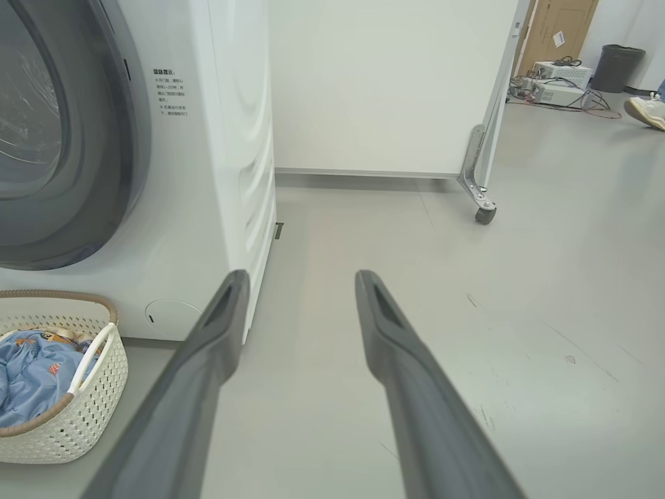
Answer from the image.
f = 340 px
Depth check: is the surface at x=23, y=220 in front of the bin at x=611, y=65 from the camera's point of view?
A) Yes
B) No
A) Yes
